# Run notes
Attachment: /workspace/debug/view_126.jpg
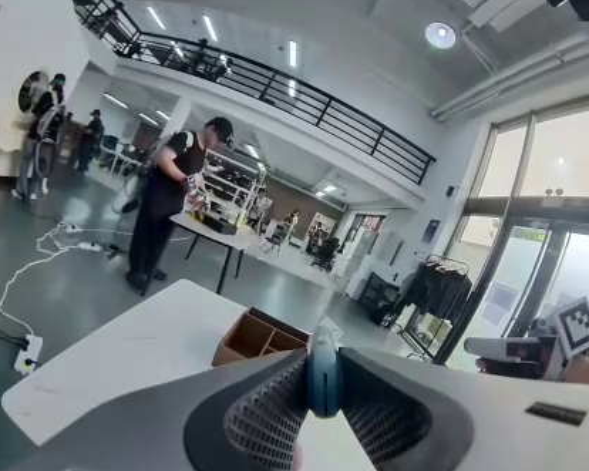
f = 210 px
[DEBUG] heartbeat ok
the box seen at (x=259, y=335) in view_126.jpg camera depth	0.55 m.
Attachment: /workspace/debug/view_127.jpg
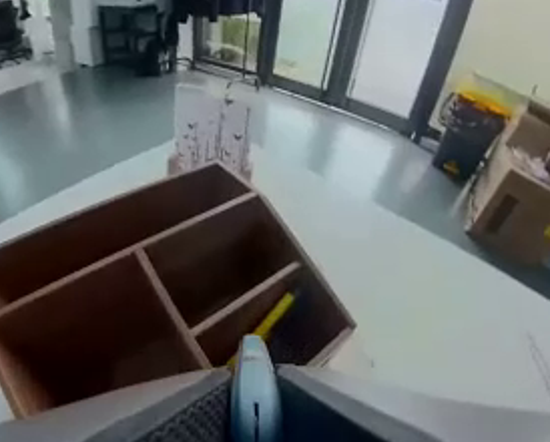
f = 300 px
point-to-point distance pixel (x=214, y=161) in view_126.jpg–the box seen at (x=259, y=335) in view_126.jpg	4.32 m.
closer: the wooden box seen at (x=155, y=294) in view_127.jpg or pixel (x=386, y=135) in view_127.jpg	The wooden box seen at (x=155, y=294) in view_127.jpg.
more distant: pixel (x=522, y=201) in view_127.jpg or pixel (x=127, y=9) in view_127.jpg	Pixel (x=127, y=9) in view_127.jpg.
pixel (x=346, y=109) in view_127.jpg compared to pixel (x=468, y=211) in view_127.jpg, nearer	Pixel (x=468, y=211) in view_127.jpg.
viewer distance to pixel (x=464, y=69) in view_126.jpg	2.95 m.
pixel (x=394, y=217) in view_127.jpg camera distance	0.41 m.
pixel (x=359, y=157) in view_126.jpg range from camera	3.81 m.
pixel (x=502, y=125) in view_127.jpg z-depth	1.78 m.
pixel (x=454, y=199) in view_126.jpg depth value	3.05 m.
